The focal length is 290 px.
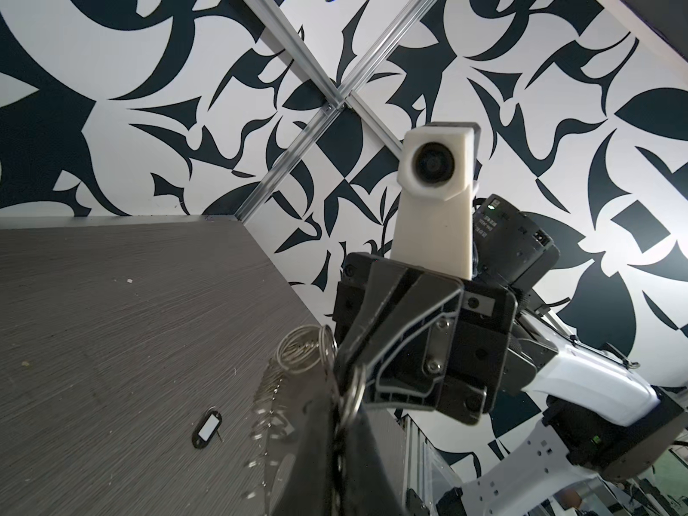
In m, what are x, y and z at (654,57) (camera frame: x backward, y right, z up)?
(-0.603, 0.647, 0.391)

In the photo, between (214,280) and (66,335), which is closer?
(66,335)

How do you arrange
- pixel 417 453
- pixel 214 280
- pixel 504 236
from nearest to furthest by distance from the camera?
pixel 504 236 < pixel 214 280 < pixel 417 453

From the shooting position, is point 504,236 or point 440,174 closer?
point 440,174

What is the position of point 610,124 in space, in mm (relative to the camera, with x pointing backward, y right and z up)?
(-637, 582, 273)

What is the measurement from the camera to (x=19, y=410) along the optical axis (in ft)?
0.876

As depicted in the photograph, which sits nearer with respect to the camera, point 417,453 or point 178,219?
point 178,219

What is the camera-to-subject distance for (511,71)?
668 millimetres

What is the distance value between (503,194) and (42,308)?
2.804 feet

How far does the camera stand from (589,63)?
0.631 meters

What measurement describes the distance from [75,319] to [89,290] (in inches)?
1.86

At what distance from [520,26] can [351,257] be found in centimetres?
78.8

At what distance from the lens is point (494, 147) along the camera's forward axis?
0.698 meters

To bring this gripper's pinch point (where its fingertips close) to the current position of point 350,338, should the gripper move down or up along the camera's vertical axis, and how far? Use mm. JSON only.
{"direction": "up", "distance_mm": 19}

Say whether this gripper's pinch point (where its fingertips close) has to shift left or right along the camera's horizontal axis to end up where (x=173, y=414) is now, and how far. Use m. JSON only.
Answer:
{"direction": "left", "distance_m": 0.216}

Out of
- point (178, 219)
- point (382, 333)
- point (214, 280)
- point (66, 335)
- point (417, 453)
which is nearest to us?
point (382, 333)

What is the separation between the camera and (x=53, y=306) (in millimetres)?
338

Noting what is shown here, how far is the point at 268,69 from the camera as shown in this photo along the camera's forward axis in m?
0.527

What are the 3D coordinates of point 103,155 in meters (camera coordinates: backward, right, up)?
(-0.418, -0.363, 0.144)

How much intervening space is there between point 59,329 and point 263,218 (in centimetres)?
58.3

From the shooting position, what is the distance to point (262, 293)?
2.243 ft

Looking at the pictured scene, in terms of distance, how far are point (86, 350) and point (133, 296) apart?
102mm

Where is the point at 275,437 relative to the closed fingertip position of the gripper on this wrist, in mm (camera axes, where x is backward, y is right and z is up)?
(-15, -22, -16)

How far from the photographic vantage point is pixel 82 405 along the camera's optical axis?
0.999ft

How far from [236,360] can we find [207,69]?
448 millimetres

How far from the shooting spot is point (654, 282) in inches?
25.89

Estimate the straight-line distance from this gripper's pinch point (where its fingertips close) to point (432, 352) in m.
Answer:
0.074
